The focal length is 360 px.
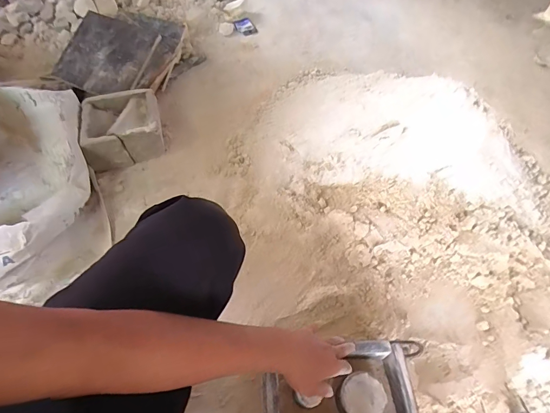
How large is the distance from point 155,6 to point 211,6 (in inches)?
9.41

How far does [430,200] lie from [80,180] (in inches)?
32.37

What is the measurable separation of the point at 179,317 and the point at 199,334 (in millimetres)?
27

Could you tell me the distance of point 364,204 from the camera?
88.0 centimetres

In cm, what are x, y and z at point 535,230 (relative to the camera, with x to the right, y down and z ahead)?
(67.6, 6.1, 93.1)

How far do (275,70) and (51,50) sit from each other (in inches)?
28.71

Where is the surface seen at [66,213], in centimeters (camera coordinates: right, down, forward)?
(-43.5, 1.5, 74.6)

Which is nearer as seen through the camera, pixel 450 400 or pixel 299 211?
pixel 450 400

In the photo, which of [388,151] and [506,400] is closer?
[506,400]

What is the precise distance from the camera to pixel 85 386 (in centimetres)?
29.6

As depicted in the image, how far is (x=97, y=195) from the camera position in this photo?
34.92 inches

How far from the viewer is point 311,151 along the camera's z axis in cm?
90.5

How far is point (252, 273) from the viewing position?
0.810 meters

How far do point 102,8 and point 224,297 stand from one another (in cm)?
118.6

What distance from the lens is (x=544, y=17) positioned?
1.622 metres

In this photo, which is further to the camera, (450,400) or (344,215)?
(344,215)

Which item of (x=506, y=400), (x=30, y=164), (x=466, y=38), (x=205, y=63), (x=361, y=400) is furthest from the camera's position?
(x=466, y=38)

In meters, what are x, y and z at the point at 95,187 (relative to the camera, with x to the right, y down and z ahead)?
(-0.451, -0.047, 0.898)

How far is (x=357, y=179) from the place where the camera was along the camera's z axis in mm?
909

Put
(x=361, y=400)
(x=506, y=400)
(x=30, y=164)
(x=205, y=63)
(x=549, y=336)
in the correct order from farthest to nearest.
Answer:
1. (x=205, y=63)
2. (x=30, y=164)
3. (x=549, y=336)
4. (x=506, y=400)
5. (x=361, y=400)

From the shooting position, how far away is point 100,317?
1.023 feet

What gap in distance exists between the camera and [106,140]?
2.839 ft

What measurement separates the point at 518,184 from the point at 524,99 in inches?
23.08
